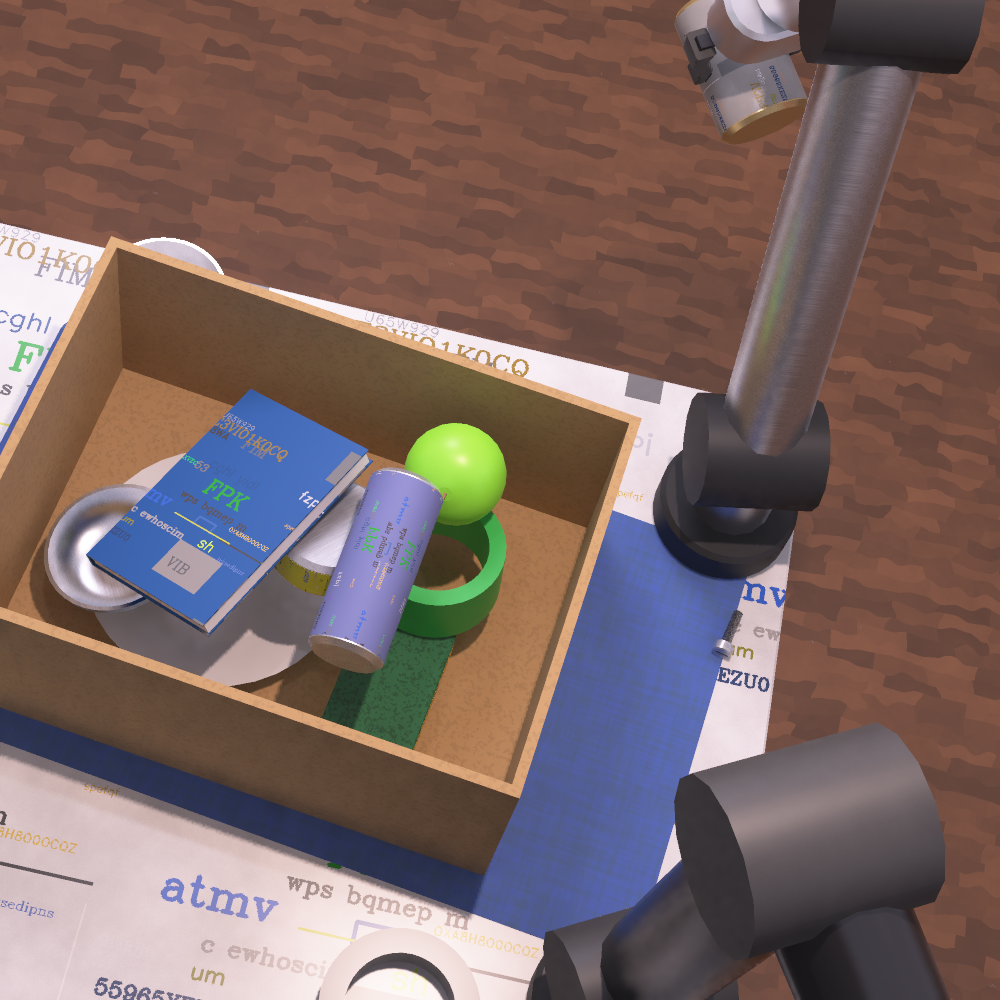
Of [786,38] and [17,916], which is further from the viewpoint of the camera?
[786,38]

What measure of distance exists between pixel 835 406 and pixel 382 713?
1.292 meters

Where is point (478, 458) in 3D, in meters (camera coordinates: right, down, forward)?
(-0.015, -0.029, 1.394)

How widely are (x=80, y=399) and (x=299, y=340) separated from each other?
0.552 ft

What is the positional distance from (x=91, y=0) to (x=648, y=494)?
1472 millimetres

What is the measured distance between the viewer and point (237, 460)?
4.611ft

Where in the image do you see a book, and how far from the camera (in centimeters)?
[229,510], 137.8 centimeters

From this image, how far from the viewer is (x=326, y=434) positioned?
4.605 feet

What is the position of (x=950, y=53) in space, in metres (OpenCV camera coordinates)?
(0.272, -0.270, 1.202)

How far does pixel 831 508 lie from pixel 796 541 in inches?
2.74

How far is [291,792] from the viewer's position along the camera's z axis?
139.1 cm

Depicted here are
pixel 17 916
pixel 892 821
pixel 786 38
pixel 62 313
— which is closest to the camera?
pixel 892 821

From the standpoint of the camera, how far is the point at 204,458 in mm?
1413

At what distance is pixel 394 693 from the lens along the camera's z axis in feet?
4.688

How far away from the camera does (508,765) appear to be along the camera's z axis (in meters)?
1.456

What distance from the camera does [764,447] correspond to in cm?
143.7

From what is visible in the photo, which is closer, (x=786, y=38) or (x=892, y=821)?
(x=892, y=821)

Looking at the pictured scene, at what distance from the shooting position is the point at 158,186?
2.581m
